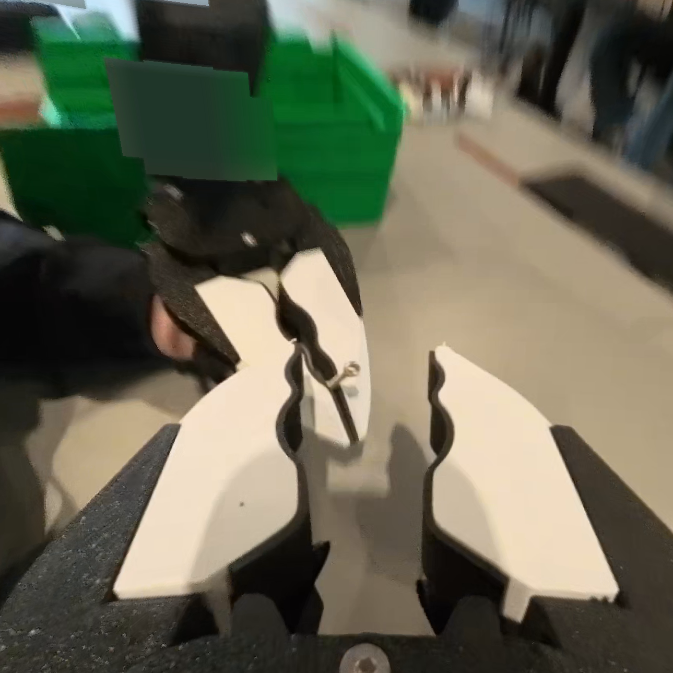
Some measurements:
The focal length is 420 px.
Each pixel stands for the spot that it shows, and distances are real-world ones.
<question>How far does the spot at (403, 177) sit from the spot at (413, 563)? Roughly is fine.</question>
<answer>42 cm</answer>
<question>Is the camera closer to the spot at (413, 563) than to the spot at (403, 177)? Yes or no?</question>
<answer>yes</answer>
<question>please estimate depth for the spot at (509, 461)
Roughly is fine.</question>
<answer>8 cm</answer>
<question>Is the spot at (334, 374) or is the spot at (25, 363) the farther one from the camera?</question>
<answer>the spot at (25, 363)</answer>
